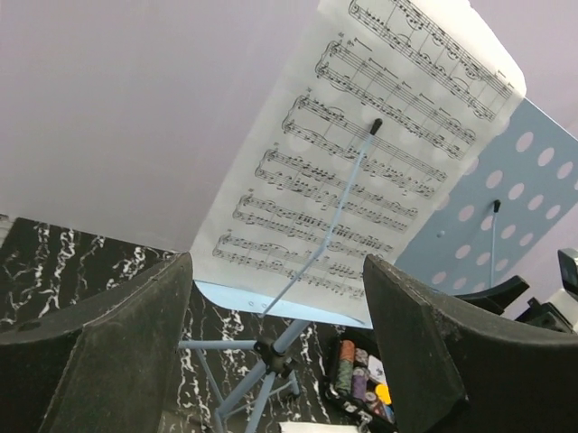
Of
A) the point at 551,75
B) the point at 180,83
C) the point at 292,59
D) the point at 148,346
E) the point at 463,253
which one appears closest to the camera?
the point at 148,346

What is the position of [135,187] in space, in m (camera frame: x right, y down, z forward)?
(-0.334, -0.074, 0.805)

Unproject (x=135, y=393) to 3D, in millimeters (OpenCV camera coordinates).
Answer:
(-38, 46, 92)

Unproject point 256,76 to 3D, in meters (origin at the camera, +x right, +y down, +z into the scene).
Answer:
(-0.050, -0.283, 0.696)

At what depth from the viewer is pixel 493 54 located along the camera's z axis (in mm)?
275

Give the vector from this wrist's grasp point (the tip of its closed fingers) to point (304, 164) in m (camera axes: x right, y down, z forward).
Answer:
(0.020, -0.061, 0.131)

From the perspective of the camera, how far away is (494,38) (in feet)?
0.910

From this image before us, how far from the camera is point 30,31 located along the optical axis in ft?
1.895

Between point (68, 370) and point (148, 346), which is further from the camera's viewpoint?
point (148, 346)

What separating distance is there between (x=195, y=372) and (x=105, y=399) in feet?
2.371

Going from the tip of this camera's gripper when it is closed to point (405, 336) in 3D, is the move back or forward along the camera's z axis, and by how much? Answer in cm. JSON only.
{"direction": "back", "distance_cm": 4.8}

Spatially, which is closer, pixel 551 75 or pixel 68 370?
pixel 68 370

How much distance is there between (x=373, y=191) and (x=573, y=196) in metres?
0.273

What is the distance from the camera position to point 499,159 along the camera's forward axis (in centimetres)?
33.7

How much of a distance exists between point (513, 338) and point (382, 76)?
9.21 inches

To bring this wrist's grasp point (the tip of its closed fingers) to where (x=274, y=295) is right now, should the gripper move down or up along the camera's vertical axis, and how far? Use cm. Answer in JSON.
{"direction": "down", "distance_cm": 5.5}

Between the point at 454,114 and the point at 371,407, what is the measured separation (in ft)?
2.587

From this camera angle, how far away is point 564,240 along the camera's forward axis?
841 millimetres

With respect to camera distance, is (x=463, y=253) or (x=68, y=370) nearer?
(x=68, y=370)

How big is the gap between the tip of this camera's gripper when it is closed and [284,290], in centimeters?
19.8

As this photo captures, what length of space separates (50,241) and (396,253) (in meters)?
0.760

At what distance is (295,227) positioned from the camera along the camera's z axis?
31.4 cm

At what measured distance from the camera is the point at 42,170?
73.7 centimetres

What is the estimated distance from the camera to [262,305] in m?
0.326

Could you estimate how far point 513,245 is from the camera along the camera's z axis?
429mm

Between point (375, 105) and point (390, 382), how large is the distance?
0.210 meters

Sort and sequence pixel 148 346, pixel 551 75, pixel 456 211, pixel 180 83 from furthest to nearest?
pixel 551 75 > pixel 180 83 > pixel 456 211 > pixel 148 346
